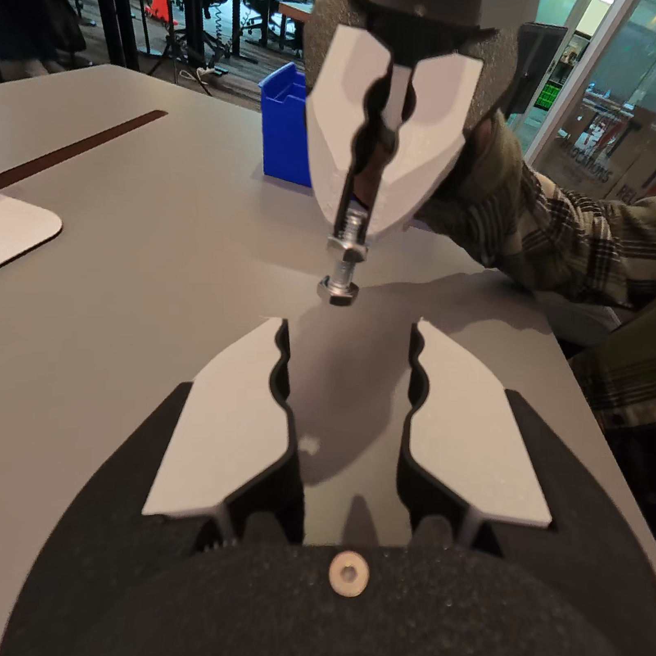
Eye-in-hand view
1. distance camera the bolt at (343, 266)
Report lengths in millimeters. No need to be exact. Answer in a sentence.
That's 137 millimeters.
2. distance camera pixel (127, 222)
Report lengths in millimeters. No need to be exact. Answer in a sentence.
That's 341 millimeters.
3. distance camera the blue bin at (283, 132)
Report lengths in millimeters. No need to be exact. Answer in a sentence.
That's 446 millimeters.
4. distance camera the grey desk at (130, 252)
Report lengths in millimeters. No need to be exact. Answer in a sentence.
That's 311 millimeters.
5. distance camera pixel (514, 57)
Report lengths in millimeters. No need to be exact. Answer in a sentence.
That's 144 millimeters.
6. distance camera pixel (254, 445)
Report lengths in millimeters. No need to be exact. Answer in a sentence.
That's 74 millimeters.
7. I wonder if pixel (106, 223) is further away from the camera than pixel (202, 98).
No.
